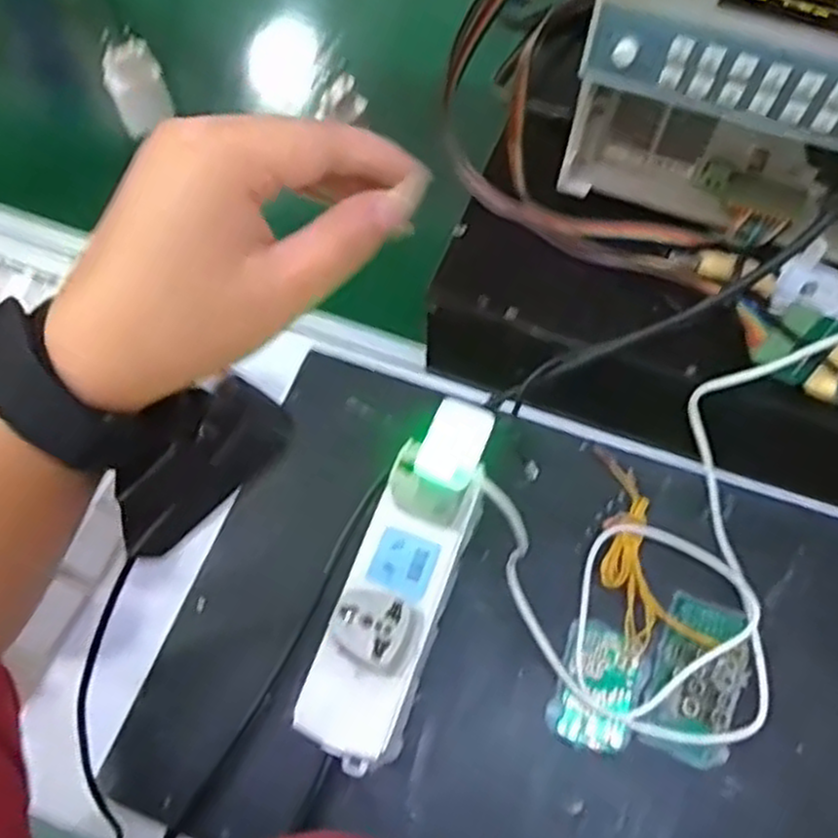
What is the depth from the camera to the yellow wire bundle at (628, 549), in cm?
44.4
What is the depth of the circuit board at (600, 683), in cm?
42.0
